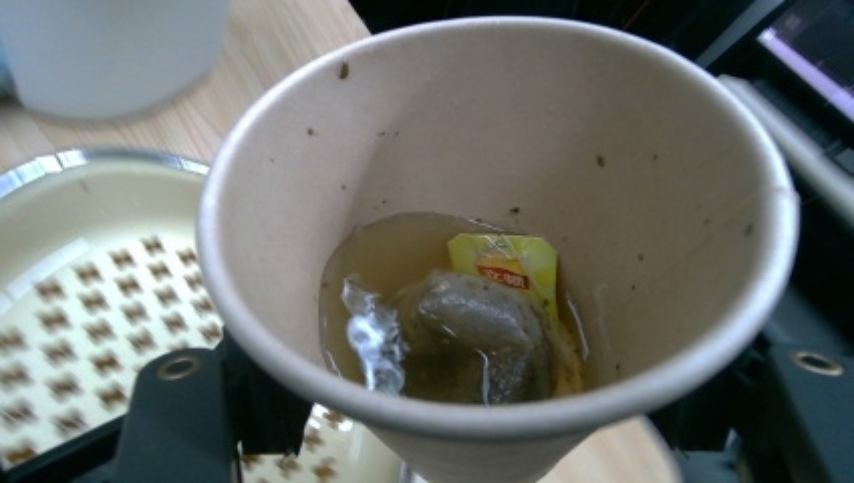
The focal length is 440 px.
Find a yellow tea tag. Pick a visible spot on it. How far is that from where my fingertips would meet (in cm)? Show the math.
Where the fingertips would meet: at (460, 275), depth ≈ 11.2 cm
Yellow tea tag: at (514, 258), depth ≈ 13.0 cm
Forward = object depth − fingertip depth = 13.0 − 11.2 = 1.8 cm
Right of the fingertips ≈ 1.7 cm
Down from the fingertips ≈ -0.4 cm
Straight-line distance = √(forward² + right² + down²) = √(1.8² + 1.7² + (-0.4)²) = 2.5 cm
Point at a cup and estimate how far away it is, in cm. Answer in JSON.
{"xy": [540, 125], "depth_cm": 10.1}
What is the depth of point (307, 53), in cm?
46.4
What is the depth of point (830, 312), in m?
1.59
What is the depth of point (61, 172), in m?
0.27
